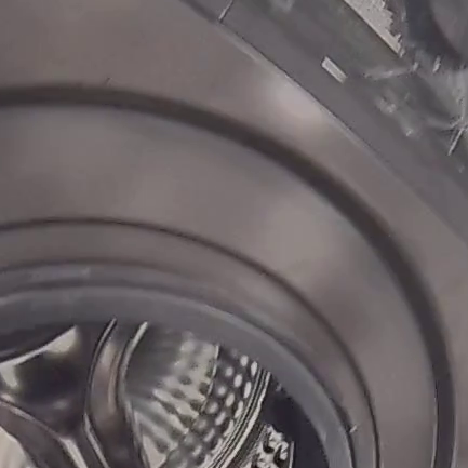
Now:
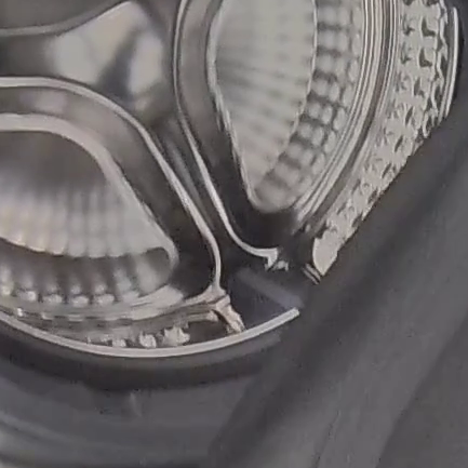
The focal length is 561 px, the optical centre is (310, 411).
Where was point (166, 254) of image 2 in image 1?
out of view
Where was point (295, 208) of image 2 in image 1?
out of view
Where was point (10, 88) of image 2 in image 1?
out of view
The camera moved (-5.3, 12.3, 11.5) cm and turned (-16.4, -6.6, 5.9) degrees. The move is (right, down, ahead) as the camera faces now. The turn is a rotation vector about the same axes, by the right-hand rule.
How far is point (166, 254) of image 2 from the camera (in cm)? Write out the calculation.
Same point in image 1: out of view, so can't triangulate
Depth by eye ≈ 51.9 cm
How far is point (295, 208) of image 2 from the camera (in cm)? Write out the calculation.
Same point in image 1: out of view, so can't triangulate
Depth by eye ≈ 56.0 cm
